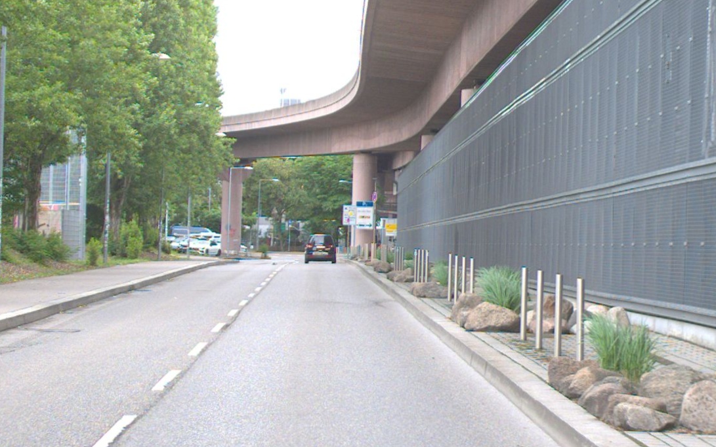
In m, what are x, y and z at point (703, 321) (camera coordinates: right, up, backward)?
(4.41, -1.24, -28.64)

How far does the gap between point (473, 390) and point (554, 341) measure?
3.65 m

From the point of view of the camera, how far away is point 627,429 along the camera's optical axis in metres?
16.0

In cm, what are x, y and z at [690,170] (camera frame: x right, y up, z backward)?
(448, 72, -3024)

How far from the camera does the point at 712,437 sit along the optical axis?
15.3 m

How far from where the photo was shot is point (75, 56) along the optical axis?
73.1 m

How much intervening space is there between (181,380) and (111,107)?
4898 centimetres

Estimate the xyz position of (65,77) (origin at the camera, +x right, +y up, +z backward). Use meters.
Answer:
(-8.28, 4.12, -64.02)

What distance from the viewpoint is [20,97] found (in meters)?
61.3

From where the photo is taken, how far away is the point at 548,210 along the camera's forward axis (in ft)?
170

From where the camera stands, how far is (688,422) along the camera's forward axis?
15736mm

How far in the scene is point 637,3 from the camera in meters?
36.1

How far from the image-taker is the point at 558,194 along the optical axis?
49577 millimetres

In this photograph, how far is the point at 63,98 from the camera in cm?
6209
